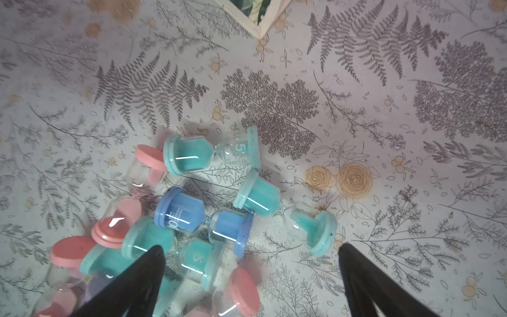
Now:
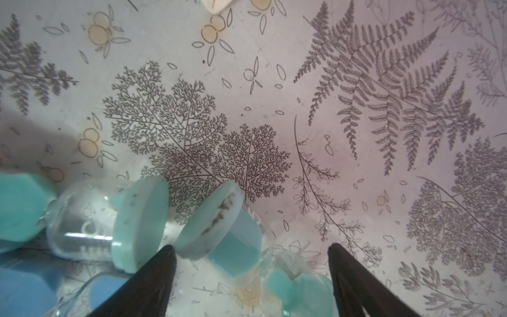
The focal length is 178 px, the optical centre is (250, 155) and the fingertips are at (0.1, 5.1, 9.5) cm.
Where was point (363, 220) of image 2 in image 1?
[379, 118]
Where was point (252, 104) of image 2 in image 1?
[288, 72]
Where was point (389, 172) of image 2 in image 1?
[386, 83]
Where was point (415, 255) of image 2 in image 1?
[433, 134]
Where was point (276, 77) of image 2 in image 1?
[297, 55]
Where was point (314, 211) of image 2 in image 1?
[342, 120]
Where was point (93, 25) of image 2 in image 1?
[212, 63]
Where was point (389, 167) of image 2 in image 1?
[384, 80]
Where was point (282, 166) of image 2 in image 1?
[313, 99]
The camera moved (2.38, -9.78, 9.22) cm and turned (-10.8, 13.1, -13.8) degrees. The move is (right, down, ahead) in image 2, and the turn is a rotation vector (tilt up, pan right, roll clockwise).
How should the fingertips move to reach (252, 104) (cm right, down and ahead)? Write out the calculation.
Match in image 1: (288, 72)
Lens distortion: small, but non-square pixels can throw off triangulation
Depth by eye ≈ 11.6 cm
Right of the camera ≈ 0.2 cm
Down from the camera ≈ -3.1 cm
Offset = (right, down, depth) − fingertips = (0.2, -3.1, 11.6) − (0.1, 5.1, 9.5) = (0.1, -8.2, 2.1) cm
Between the fingers? no
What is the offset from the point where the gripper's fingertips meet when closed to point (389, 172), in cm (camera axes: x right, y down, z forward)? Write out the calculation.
Match in image 1: (386, 83)
Lens distortion: small, but non-square pixels can throw off triangulation
Depth by eye ≈ 13.6 cm
Right of the camera = (x − centre x) × depth ÷ focal length = (389 − 250) × 13.6 ÷ 178 = 10.6 cm
Down from the camera = (y − centre y) × depth ÷ focal length = (172 − 155) × 13.6 ÷ 178 = 1.3 cm
Offset = (right, down, depth) − fingertips = (10.6, 1.3, 13.6) − (0.1, 5.1, 9.5) = (10.5, -3.8, 4.1) cm
Between the fingers? no
